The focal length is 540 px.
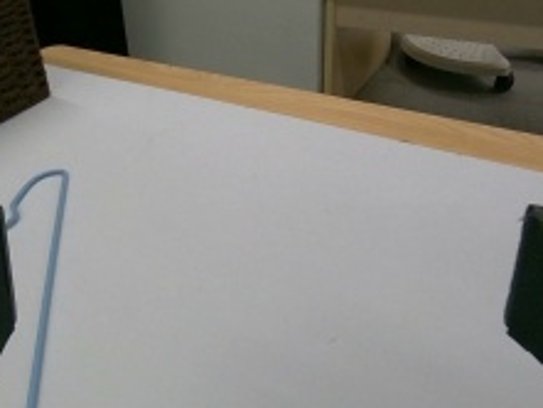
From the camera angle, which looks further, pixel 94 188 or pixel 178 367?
pixel 94 188

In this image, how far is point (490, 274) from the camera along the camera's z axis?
0.34 metres

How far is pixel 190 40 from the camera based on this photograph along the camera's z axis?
1.75 m

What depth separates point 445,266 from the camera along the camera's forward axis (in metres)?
0.34

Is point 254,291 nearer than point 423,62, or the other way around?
point 254,291

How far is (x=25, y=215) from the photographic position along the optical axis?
0.40 m

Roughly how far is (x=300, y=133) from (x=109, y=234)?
19.6cm

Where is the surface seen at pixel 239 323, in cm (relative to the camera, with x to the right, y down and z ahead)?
(-1.9, 6.8, 30.9)

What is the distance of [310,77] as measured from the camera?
163.2 cm

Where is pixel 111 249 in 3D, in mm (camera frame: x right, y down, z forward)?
(-111, 31, 361)

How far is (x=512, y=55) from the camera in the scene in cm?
203.1

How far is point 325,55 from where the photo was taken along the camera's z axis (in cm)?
157.5

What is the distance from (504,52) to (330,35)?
31.92 inches

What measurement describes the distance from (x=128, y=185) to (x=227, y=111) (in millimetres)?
143

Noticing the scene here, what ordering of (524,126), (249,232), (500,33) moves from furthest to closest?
(524,126), (500,33), (249,232)

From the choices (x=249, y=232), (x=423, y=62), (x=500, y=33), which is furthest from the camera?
(x=423, y=62)

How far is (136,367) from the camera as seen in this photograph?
28.4 cm

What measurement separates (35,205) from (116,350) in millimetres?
170

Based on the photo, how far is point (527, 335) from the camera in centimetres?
9.6

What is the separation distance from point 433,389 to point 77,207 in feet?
0.91

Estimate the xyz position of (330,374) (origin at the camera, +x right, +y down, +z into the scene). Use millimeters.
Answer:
(29, 87, 281)

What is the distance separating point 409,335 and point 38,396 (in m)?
0.20

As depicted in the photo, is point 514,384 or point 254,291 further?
point 254,291
